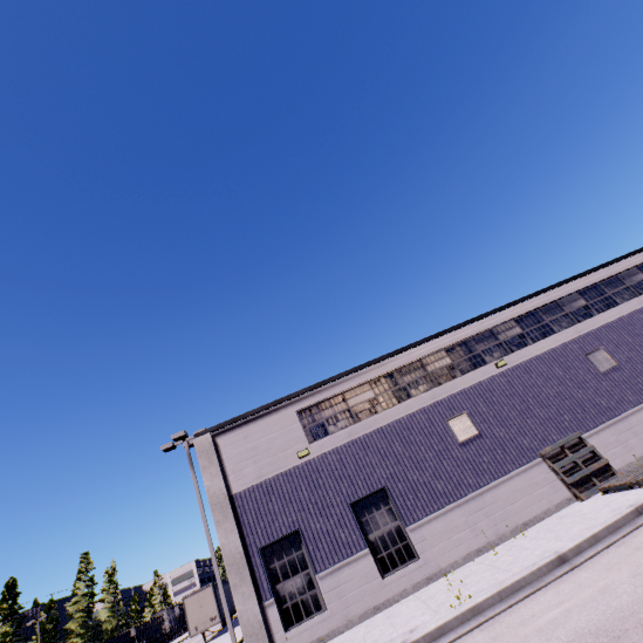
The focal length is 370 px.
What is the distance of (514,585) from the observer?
29.4ft

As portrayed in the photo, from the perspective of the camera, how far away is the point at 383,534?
44.6 ft

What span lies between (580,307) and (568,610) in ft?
50.1

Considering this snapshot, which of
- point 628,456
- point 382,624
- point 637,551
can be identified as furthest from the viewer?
point 628,456

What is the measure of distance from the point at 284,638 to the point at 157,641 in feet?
232

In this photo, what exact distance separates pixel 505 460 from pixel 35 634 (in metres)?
83.9

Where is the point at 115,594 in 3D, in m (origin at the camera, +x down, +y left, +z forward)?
(53.86, 40.77, 73.98)

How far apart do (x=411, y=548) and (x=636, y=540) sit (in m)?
6.86

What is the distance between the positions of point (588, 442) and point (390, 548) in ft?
29.2

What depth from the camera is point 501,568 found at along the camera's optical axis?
10482mm

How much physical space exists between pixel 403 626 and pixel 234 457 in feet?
25.6

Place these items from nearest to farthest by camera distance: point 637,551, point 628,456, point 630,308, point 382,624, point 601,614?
1. point 601,614
2. point 637,551
3. point 382,624
4. point 628,456
5. point 630,308

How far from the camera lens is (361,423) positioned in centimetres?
1546

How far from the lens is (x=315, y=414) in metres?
15.8

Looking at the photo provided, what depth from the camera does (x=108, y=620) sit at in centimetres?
7198

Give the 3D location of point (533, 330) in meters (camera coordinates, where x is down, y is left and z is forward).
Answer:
(0.47, -9.91, 17.87)

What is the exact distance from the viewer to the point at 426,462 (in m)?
14.7

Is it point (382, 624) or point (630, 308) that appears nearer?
point (382, 624)

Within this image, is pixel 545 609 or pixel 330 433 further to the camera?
pixel 330 433

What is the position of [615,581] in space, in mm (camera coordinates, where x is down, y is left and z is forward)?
(4862, -5468, 7247)

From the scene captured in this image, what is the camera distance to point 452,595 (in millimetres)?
10287

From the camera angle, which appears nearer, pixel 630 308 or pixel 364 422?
pixel 364 422

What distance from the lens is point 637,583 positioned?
22.2 ft
